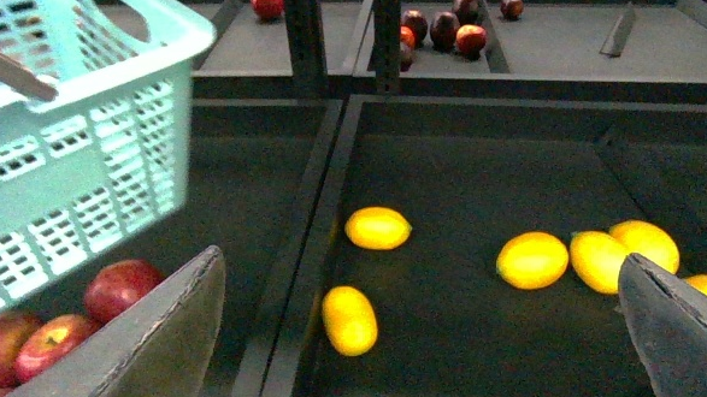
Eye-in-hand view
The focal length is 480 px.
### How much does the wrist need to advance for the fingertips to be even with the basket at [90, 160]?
About 22.3cm.

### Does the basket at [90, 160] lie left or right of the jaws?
Left.

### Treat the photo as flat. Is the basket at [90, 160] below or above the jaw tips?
Above.

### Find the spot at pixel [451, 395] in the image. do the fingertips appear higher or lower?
Higher.

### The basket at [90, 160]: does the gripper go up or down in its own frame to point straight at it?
Down.

